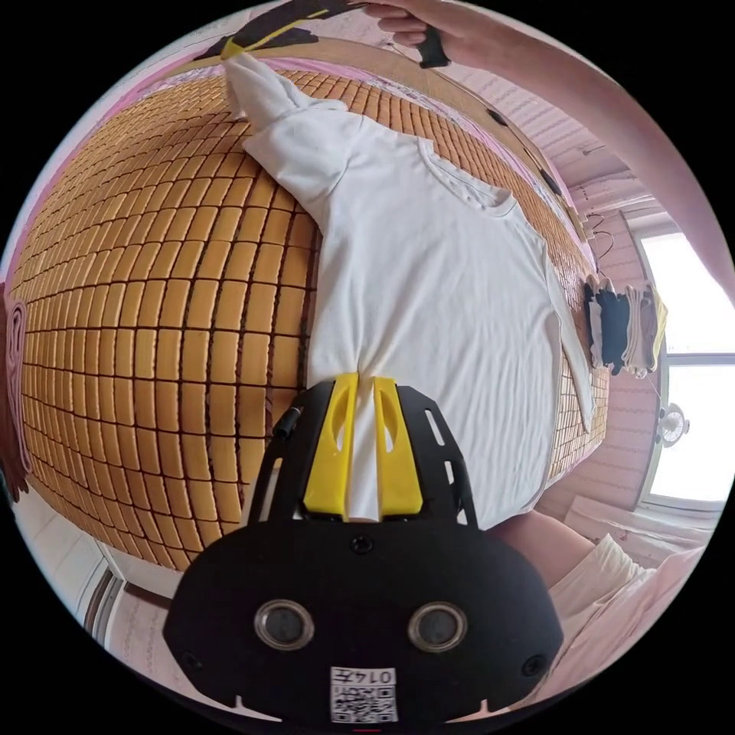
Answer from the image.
depth gap pixel (511, 298) vs pixel (335, 308) ... 4 in
extra camera distance pixel (530, 306) compared to pixel (474, 459) ... 2 in
pixel (196, 260) distance from pixel (289, 262) ... 3 in
distance pixel (511, 298) to pixel (208, 348) ... 16 in
